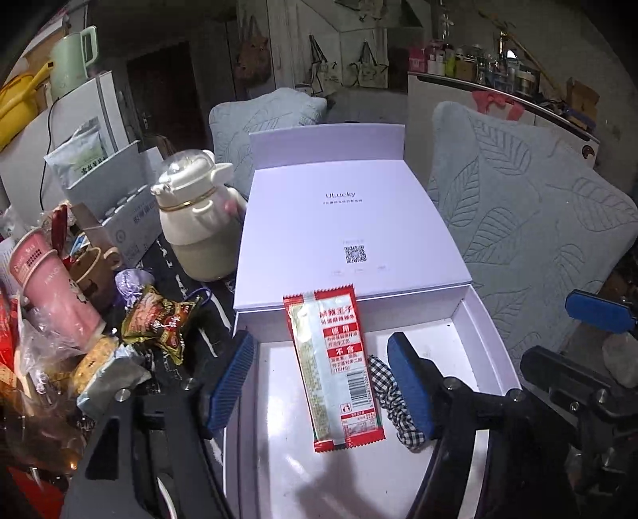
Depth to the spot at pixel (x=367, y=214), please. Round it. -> 0.26 m
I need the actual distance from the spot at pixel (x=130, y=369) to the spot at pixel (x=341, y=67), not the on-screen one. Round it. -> 2.25 m
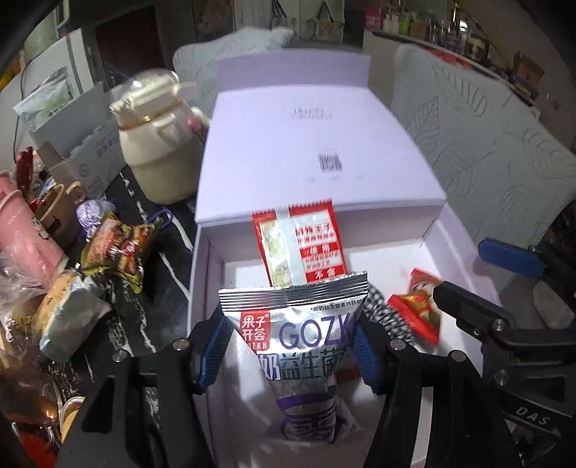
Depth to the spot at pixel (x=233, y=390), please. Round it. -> 0.13 m
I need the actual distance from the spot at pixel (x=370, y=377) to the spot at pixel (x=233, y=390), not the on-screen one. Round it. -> 0.11 m
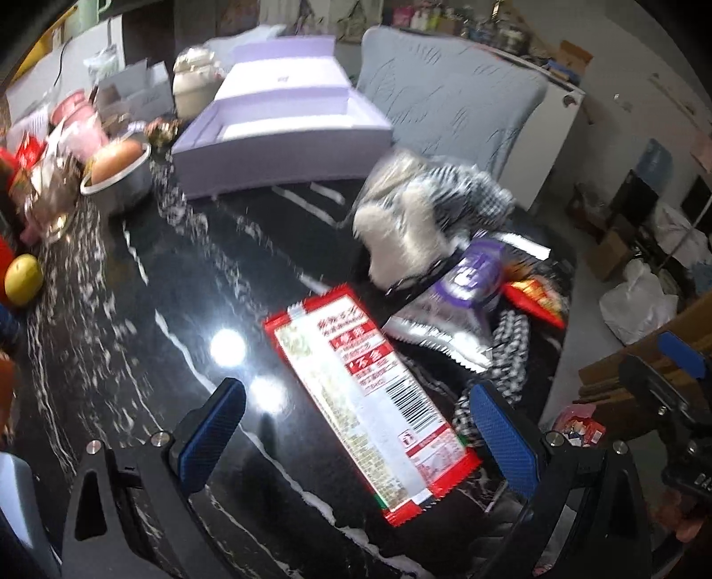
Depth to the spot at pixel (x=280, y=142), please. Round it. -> 0.22 m
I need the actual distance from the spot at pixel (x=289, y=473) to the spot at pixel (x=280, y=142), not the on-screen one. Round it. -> 0.26 m
